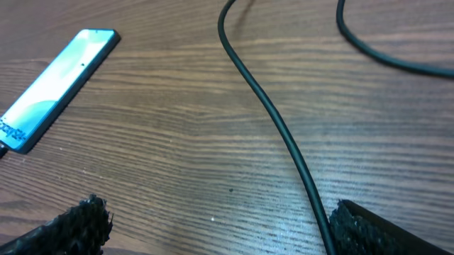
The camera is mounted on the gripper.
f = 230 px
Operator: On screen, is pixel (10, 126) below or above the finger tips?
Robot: Above.
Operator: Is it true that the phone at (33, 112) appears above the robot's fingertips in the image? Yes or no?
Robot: Yes.
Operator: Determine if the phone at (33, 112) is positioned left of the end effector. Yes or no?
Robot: Yes.
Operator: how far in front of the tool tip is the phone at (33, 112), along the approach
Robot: 141 mm.
